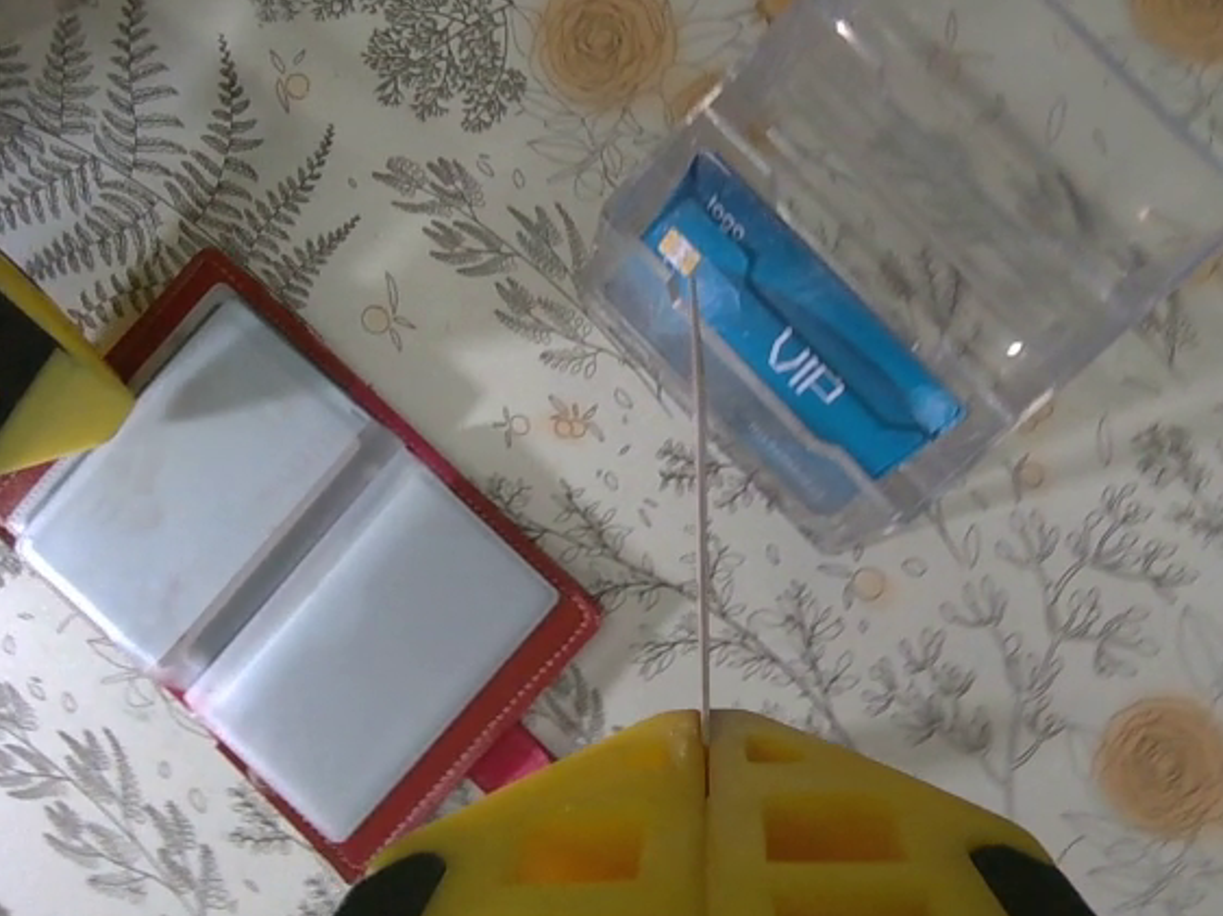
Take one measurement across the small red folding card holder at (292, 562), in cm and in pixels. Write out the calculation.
Actual span ≈ 10.2 cm
Edge pixels: (185, 703), (430, 446)
Span in the image = √((430 - 185)² + (703 - 446)²) = 355 px
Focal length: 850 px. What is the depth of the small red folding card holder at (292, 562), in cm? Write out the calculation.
Distance = focal length · actual span / span in the image = 850 · 10.2 / 355 = 24.4 cm
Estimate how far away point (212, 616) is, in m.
0.237
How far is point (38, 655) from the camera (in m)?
0.248
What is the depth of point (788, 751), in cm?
7.9
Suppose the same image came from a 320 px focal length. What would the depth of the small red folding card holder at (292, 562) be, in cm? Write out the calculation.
Distance = focal length · actual span / span in the image = 320 · 10.2 / 355 = 9.2 cm
